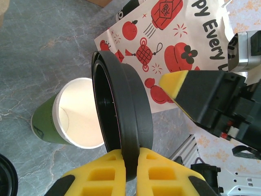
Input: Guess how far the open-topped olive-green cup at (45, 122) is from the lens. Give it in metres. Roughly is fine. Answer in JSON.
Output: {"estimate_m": 0.19}
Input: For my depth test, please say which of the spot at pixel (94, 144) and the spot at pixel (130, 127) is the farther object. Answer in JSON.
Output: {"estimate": "spot at pixel (94, 144)"}
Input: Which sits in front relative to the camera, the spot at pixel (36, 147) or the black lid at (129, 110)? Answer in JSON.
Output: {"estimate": "black lid at (129, 110)"}
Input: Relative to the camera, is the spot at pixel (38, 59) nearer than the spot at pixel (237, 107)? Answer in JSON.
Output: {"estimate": false}
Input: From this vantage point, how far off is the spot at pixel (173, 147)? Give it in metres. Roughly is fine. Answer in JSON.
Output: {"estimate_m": 0.59}
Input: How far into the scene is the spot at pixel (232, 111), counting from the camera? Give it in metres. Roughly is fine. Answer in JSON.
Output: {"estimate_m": 0.15}
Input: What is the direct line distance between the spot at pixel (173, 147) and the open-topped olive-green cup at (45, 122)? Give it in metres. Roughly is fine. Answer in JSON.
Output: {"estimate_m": 0.50}
